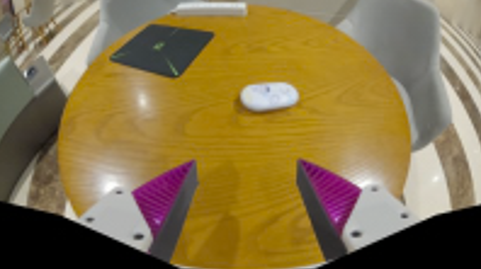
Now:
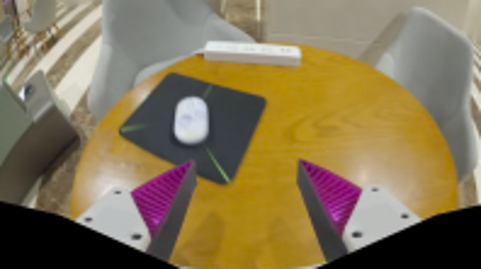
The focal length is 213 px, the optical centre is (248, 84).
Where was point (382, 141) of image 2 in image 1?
[306, 58]
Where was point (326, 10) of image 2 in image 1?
out of view
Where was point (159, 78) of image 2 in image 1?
[142, 27]
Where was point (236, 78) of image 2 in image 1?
[196, 24]
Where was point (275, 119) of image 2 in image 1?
[218, 43]
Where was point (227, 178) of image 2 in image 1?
[176, 73]
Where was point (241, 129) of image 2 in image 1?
[192, 49]
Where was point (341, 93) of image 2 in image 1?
[275, 30]
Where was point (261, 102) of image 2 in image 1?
[210, 35]
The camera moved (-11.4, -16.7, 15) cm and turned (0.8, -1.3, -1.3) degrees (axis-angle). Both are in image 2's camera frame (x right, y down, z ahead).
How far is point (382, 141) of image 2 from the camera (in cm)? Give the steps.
Match in image 1: (306, 58)
Lens distortion: too large to triangulate
Depth by eye: about 35.1 cm
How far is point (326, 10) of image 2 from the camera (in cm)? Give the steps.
Match in image 1: out of view, so can't triangulate
Depth by eye: about 90.6 cm
